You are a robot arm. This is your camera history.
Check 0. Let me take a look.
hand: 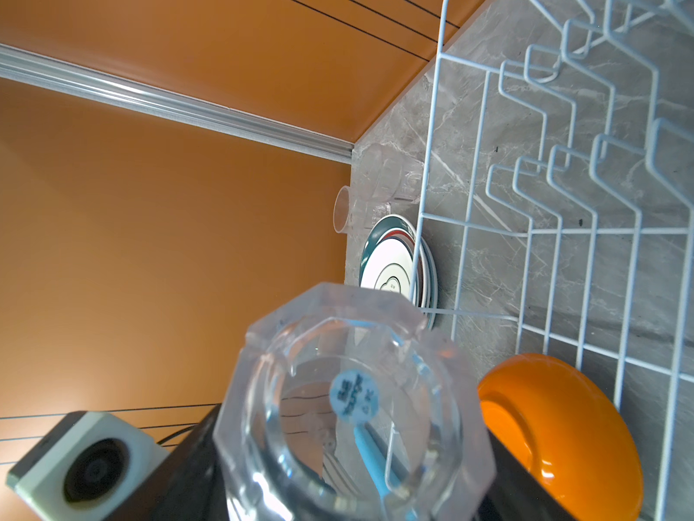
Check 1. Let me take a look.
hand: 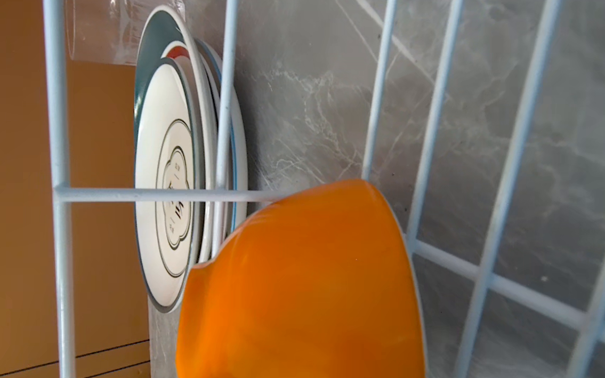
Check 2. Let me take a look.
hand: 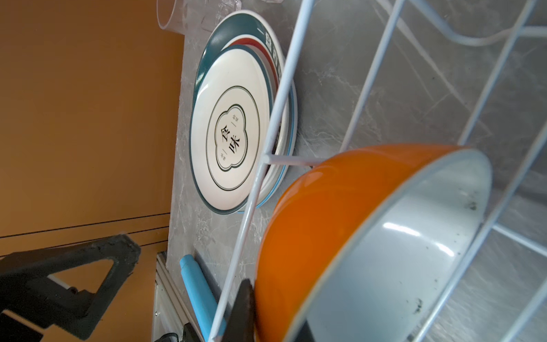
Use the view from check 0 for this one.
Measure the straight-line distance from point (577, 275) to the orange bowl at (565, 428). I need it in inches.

4.8

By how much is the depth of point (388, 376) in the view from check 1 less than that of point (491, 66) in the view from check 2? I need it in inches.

2.2

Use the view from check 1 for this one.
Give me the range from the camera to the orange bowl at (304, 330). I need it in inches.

3.2

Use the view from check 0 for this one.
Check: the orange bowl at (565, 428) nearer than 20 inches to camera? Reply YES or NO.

YES.

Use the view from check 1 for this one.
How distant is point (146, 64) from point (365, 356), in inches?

12.5

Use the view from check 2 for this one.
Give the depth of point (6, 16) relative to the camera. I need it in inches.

13.6

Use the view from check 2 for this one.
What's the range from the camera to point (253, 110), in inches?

9.7

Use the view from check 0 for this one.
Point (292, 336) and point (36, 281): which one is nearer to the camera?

point (292, 336)

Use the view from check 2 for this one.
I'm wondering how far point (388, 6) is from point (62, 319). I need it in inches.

11.7

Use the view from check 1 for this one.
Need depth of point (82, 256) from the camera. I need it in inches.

21.6

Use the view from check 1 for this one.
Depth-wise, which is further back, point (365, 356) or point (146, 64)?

point (146, 64)

